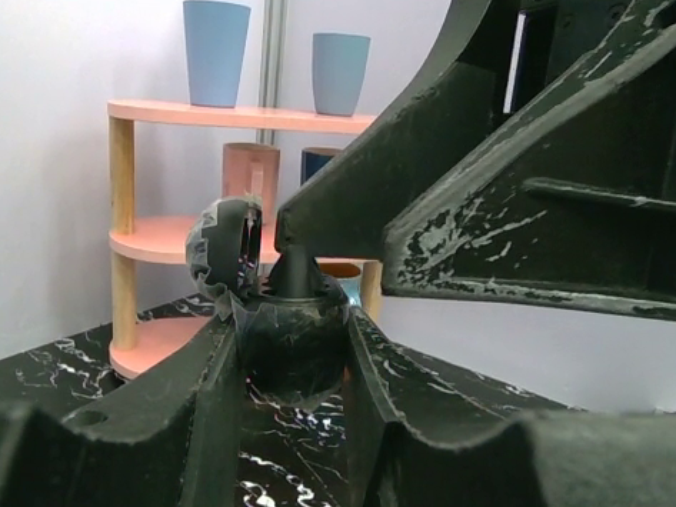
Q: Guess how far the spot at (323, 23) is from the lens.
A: 0.97 m
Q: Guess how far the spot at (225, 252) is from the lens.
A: 0.11 m
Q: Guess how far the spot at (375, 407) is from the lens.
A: 0.08 m
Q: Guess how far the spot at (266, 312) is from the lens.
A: 0.11 m
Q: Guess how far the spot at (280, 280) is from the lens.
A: 0.12 m
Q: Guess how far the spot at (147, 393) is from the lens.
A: 0.08 m
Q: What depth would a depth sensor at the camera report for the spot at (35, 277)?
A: 0.76 m
